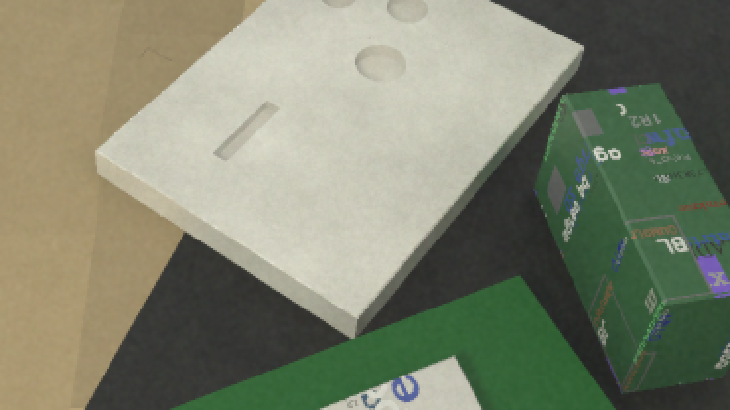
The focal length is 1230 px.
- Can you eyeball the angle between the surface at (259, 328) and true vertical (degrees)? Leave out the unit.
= 90
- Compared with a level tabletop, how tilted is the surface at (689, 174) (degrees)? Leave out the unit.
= 0
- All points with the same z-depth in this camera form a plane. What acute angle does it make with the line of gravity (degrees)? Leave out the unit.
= 52
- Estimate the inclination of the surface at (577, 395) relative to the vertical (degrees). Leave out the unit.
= 90
